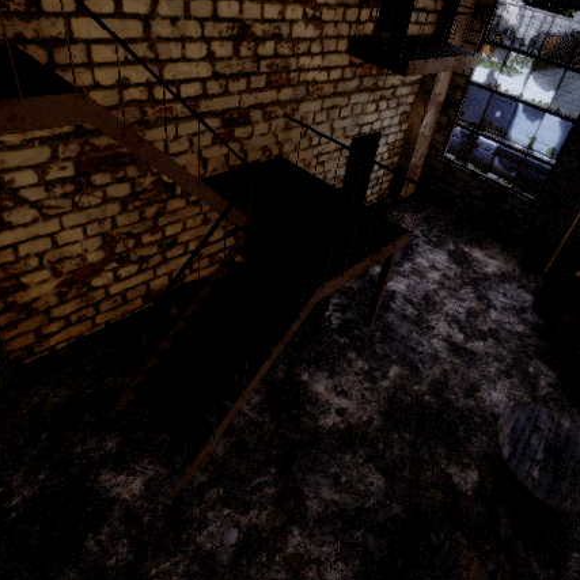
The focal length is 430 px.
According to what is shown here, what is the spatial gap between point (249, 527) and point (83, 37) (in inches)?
233

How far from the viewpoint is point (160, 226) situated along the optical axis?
23.6 ft

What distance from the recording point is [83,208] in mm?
6110

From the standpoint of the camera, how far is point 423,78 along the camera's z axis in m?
10.0

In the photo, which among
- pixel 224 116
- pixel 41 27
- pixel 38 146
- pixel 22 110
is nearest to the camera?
pixel 22 110

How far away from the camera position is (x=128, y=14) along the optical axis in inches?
199

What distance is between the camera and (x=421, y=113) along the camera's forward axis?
10.5 m

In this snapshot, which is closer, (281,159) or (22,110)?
(22,110)

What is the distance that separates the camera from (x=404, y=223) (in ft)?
35.9

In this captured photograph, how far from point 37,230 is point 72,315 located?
1620 millimetres

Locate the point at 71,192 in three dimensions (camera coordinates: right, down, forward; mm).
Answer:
(-2751, -1278, 5866)

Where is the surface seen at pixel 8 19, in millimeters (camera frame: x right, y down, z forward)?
(-2703, -2646, 4412)

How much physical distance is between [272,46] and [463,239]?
7.02 m

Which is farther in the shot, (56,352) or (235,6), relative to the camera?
(56,352)

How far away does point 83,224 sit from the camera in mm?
6255

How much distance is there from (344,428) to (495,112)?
2234 cm

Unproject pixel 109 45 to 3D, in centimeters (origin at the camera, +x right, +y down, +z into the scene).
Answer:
(-206, -284, 512)

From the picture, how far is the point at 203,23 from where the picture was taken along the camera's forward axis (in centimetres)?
568

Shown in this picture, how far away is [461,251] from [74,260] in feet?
27.6

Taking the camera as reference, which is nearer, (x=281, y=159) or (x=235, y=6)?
(x=235, y=6)

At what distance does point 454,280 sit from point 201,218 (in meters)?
5.72

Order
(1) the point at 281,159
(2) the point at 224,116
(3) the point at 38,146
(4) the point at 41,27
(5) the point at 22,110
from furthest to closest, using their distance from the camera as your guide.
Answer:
(1) the point at 281,159, (2) the point at 224,116, (3) the point at 38,146, (4) the point at 41,27, (5) the point at 22,110

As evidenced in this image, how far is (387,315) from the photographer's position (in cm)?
849
